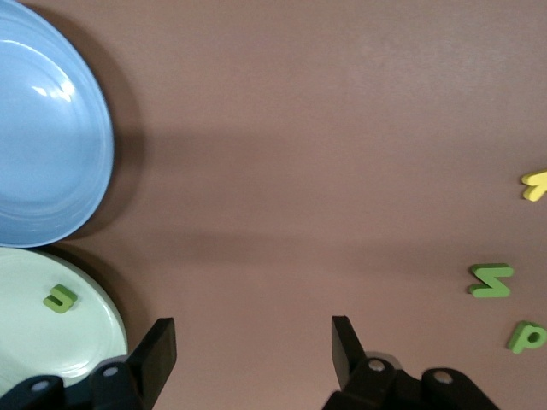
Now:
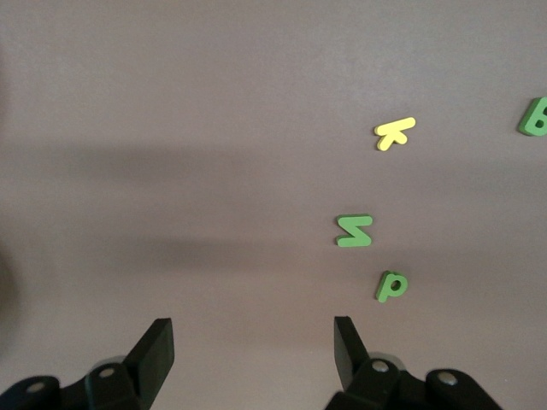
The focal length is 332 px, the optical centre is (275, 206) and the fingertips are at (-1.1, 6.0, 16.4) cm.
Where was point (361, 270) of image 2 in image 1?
[495, 320]
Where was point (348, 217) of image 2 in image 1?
[486, 268]
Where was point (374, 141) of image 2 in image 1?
[521, 190]
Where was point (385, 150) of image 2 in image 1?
[534, 201]
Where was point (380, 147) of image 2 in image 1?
[529, 197]
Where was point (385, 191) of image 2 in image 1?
[530, 242]
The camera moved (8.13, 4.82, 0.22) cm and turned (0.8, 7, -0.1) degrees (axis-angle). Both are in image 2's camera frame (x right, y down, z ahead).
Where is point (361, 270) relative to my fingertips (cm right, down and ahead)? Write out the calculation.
In image 1: (495, 320)
Lens distortion: small
Without the rotation = (495, 320) rotated by (-0.8, -7, 0.1) degrees = (441, 318)
Parallax in x = 441 - 361 = 80 px
Pixels from centre = 441 - 275 = 166 px
Depth = (focal length * move right - pixels from centre * move ahead) / parallax = (332 * 8.13 - 166 * 0.22) / 80 = (2699.16 - 36.52) / 80 = 2662.64 / 80 = 33.3 cm
Right of the camera = (x - centre x) * depth / focal length = (361 - 275) * 33.3 / 332 = 8.6 cm
Down from the camera = (y - centre y) * depth / focal length = (270 - 206) * 33.3 / 332 = 6.4 cm
From the fingertips = (right, down, depth) - fingertips = (8.6, 6.4, 33.3) - (-1.1, 6.0, 16.4) = (9.7, 0.4, 16.9) cm
Is that point where the fingertips would close? no
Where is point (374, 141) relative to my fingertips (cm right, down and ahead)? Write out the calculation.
In image 1: (521, 190)
Lens distortion: small
Without the rotation = (521, 190) rotated by (-0.8, -7, 0.1) degrees = (463, 196)
Parallax in x = 463 - 374 = 89 px
Pixels from centre = 463 - 275 = 188 px
Depth = (focal length * move right - pixels from centre * move ahead) / parallax = (332 * 8.13 - 188 * 0.22) / 89 = (2699.16 - 41.36) / 89 = 2657.8 / 89 = 29.9 cm
Right of the camera = (x - centre x) * depth / focal length = (374 - 275) * 29.9 / 332 = 8.9 cm
Down from the camera = (y - centre y) * depth / focal length = (141 - 206) * 29.9 / 332 = -5.9 cm
From the fingertips = (right, down, depth) - fingertips = (8.9, -5.9, 29.9) - (-1.1, 6.0, 16.4) = (10.0, -11.9, 13.5) cm
Is that point where the fingertips would close? no
